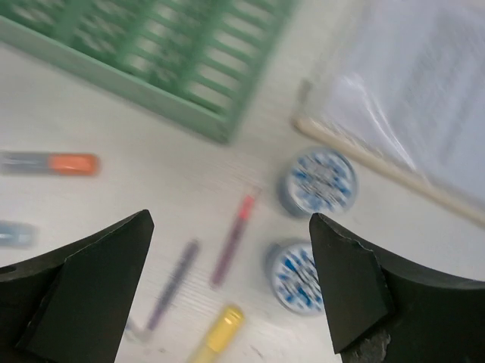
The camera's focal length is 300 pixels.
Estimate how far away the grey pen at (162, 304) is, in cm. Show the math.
Actual size ≈ 12.0 cm
Opposite edges: (144, 339), (196, 241)
Size in the image = √((196 − 144)² + (339 − 241)²) = 111 px
Depth = focal length × actual size ÷ size in the image = 300 × 12.0 ÷ 111 = 32.4 cm
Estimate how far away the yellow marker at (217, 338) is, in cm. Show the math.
Actual size ≈ 2.4 cm
Opposite edges: (208, 331), (227, 345)
Size in the image = √((227 − 208)² + (345 − 331)²) = 24 px
Depth = focal length × actual size ÷ size in the image = 300 × 2.4 ÷ 24 = 30.0 cm
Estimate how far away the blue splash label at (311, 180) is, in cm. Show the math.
Actual size ≈ 6.3 cm
Opposite edges: (286, 181), (355, 180)
Size in the image = √((355 − 286)² + (181 − 180)²) = 69 px
Depth = focal length × actual size ÷ size in the image = 300 × 6.3 ÷ 69 = 27.4 cm
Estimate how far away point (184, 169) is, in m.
0.34
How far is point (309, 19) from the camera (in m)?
0.36
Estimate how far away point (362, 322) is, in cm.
8.6
